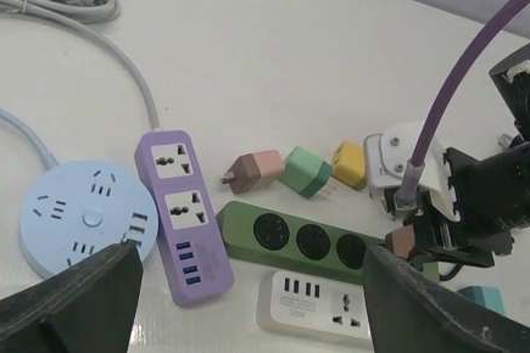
Sliding the white power strip straight sideways in the image until it meets the round blue socket, which direction would it travel: left or right? Format: JSON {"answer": "left"}
Which side of the round blue socket is the midpoint between the round blue socket and the yellow plug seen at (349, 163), left or right? Format: JSON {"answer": "right"}
From the camera's view, to which side is the yellow plug displaced from the gripper, left or right? Format: JSON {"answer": "right"}
